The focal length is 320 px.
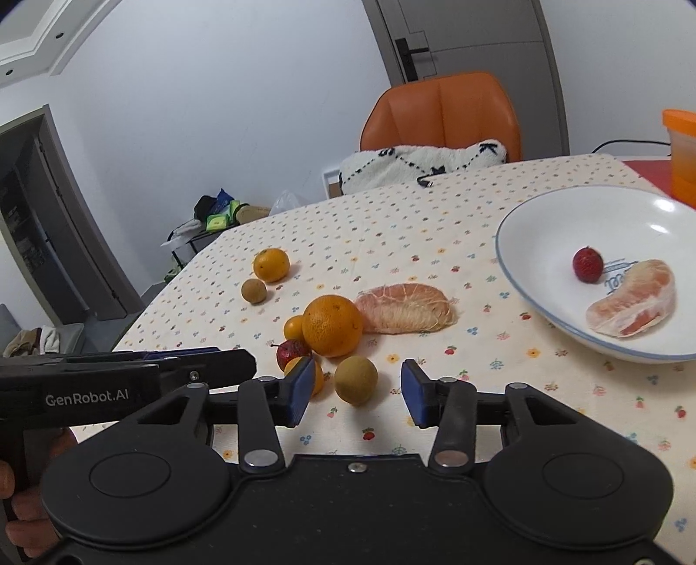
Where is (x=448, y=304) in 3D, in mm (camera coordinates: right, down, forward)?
(59, 11, 205)

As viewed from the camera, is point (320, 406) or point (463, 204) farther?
point (463, 204)

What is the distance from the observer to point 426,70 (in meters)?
1.25

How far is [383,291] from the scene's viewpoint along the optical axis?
0.22m

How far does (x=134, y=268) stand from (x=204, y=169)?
1.18 metres

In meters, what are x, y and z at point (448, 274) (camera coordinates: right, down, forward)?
(0.071, -0.010, 0.246)

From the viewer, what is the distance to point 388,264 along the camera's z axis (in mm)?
287

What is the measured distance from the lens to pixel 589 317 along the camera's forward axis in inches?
5.90

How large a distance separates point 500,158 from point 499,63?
0.97m

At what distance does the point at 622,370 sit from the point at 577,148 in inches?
62.19

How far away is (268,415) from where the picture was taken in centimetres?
7.3

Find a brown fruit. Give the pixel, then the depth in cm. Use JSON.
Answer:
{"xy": [356, 379], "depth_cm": 16.7}

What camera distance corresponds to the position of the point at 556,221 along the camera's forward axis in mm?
224

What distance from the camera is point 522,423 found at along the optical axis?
0.07m

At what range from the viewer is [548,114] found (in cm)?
123.6

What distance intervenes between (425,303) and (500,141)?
63.7cm

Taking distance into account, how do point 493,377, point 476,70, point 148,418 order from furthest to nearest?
point 476,70
point 493,377
point 148,418

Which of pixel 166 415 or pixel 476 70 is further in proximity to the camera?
pixel 476 70
